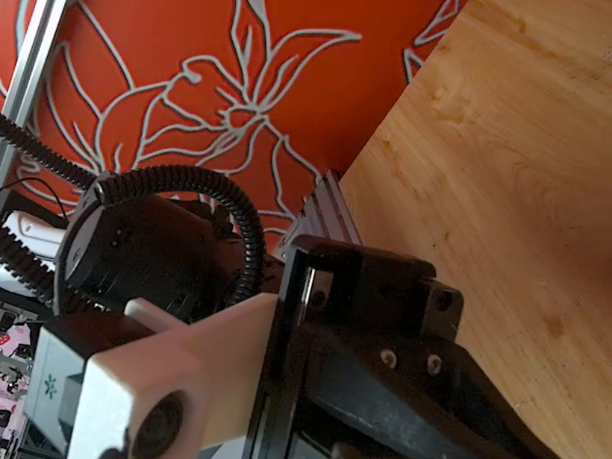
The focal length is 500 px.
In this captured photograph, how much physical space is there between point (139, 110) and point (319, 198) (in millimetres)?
272

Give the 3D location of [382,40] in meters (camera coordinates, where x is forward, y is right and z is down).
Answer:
(0.633, 0.091, -0.223)

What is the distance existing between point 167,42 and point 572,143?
1.479 feet

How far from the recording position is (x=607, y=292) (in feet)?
1.088

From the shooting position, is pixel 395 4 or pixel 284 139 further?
pixel 284 139

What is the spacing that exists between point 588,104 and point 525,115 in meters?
0.052

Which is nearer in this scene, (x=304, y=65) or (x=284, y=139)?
(x=304, y=65)

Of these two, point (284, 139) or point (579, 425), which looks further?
point (284, 139)

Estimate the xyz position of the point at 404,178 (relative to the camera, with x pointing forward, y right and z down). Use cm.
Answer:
(54.6, 9.8, -5.2)

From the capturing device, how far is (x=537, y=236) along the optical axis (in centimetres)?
38.3

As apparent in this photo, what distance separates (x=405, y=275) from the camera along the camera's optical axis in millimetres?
173

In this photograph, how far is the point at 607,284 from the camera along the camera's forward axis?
33.3cm

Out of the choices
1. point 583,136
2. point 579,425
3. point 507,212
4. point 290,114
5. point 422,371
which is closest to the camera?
point 422,371

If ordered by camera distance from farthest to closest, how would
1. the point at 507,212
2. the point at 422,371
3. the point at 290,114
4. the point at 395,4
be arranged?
the point at 290,114, the point at 395,4, the point at 507,212, the point at 422,371

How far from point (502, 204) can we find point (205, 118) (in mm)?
400

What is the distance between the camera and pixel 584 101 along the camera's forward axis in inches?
15.28

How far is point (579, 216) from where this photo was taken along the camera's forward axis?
0.361m

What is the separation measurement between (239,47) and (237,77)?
37 millimetres

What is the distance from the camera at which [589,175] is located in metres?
0.366

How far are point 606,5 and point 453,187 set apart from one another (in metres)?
0.168

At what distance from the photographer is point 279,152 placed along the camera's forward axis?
2.322 ft

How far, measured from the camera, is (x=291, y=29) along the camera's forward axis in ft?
2.003

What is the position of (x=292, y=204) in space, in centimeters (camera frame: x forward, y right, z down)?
(74.4, -2.6, -3.8)
